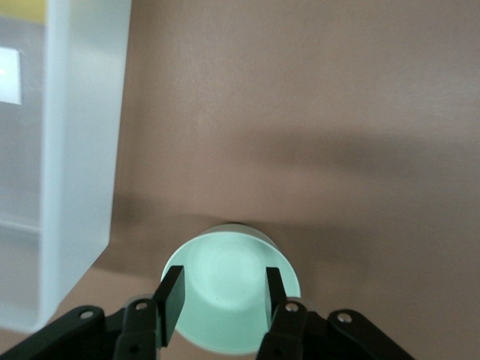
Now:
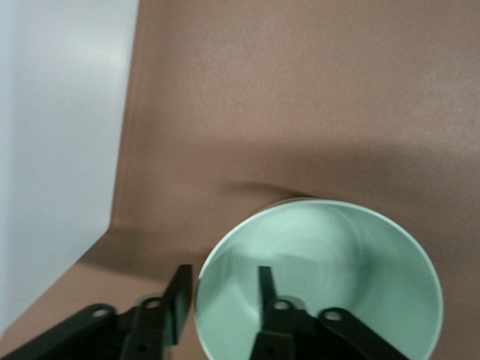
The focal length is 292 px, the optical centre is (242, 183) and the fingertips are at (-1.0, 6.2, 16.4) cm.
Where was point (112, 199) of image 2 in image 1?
[109, 225]
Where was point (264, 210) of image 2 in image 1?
[204, 232]
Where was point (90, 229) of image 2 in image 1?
[97, 247]
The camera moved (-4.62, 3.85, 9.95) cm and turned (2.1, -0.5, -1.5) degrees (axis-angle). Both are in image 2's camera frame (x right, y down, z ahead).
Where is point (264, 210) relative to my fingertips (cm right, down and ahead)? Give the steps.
Same point in image 1: (204, 232)
Lens distortion: small
Corrected for the turn = (204, 232) rotated by (-2.1, 0.5, 1.5) degrees = (205, 242)
Parallax in x = 205 - 264 = -59 px
Pixels from centre = 205 - 242 = -37 px
Depth = (focal length * move right - pixels from centre * move ahead) / parallax = (292 * (-4.62) - (-37) * 9.95) / (-59) = (-1349.04 - (-368.15)) / (-59) = -980.89 / (-59) = 16.6 cm
Right of the camera = (x - centre x) * depth / focal length = (264 - 242) * 16.6 / 292 = 1.3 cm
Down from the camera = (y - centre y) * depth / focal length = (210 - 183) * 16.6 / 292 = 1.5 cm
From the fingertips = (right, down, depth) - fingertips = (1.3, 1.5, 16.6) - (-1.0, 6.2, 16.4) = (2.3, -4.7, 0.2) cm
Between the fingers? no
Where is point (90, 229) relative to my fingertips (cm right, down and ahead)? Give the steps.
Same point in image 1: (97, 247)
Lens distortion: small
Corrected for the turn = (97, 247) rotated by (-2.1, 0.5, 1.5) degrees = (97, 254)
Parallax in y = 254 - 229 = 25 px
Pixels from centre = 254 - 183 = 71 px
Depth = (focal length * move down - pixels from centre * move ahead) / parallax = (292 * 3.85 - 71 * 9.95) / 25 = (1124.2 - 706.45) / 25 = 417.75 / 25 = 16.7 cm
Right of the camera = (x - centre x) * depth / focal length = (90 - 242) * 16.7 / 292 = -8.7 cm
Down from the camera = (y - centre y) * depth / focal length = (229 - 183) * 16.7 / 292 = 2.6 cm
From the fingertips = (right, down, depth) - fingertips = (-8.7, 2.6, 16.7) - (-1.0, 6.2, 16.4) = (-7.7, -3.6, 0.3) cm
Between the fingers? no
